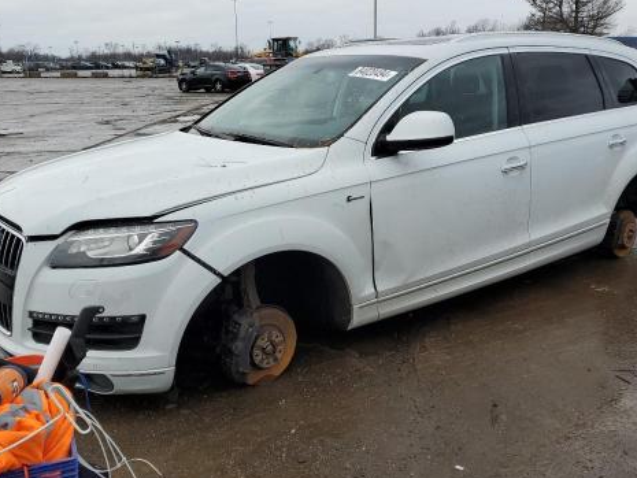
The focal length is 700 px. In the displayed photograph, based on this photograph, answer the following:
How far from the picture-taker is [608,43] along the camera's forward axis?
17.3 ft

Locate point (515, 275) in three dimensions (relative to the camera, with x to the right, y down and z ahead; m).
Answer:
(1.39, 0.26, 4.91)

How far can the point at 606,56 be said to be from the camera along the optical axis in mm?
5129

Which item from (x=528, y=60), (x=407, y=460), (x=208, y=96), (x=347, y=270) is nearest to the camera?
(x=407, y=460)

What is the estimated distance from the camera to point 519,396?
11.6ft

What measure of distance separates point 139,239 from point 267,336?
897 millimetres

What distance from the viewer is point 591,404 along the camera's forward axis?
3.44 m

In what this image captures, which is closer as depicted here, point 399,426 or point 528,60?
point 399,426

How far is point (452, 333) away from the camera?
14.1 ft

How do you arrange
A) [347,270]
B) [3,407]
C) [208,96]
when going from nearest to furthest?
[3,407] < [347,270] < [208,96]

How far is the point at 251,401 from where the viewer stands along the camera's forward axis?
11.5 feet

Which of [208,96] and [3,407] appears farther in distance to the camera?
[208,96]

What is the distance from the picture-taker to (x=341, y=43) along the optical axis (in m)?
5.06

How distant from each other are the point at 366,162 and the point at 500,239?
3.80 ft

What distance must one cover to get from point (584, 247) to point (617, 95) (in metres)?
1.16

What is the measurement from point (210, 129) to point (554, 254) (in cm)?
242

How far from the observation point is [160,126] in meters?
16.3

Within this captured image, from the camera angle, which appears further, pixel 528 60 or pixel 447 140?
pixel 528 60

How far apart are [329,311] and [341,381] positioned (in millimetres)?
373

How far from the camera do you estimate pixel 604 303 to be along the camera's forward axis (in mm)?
4784

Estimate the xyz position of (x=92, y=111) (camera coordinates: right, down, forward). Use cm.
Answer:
(-697, -393, 2168)

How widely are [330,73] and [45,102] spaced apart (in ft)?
83.8

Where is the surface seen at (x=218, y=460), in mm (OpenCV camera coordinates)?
(-431, 957, 3035)
